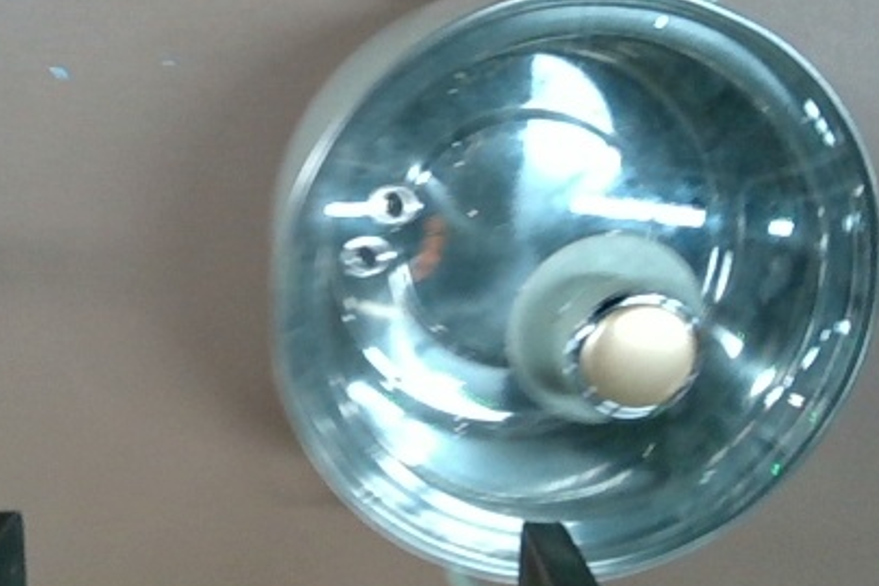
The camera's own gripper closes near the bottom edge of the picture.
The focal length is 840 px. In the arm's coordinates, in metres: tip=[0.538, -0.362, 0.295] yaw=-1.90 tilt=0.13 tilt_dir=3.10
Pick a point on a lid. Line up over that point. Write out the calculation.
Lid: pixel (576, 220)
Going straight down, the gripper lands at: (281, 323)
Error right in the image ~ 0.142 m
Error up in the image ~ 0.018 m
Image right, in the arm's axes = (cos(yaw), sin(yaw)) = (cos(-1.90), sin(-1.90)) = (-0.323, -0.946)
Image up, in the arm's axes = (-sin(yaw), cos(yaw)) = (0.946, -0.323)
Move = error right * image right + error up * image up = 0.142 * (-0.323, -0.946) + 0.018 * (0.946, -0.323) = (-0.029, -0.140) m
New position = tip + move = (0.538, -0.362) + (-0.029, -0.140) = (0.509, -0.502) m
Length of the move = sqrt((-0.029)**2 + (-0.140)**2) = 0.143 m
Lined up before moving (within 0.02 m)? 0.143 >= 0.02, so no
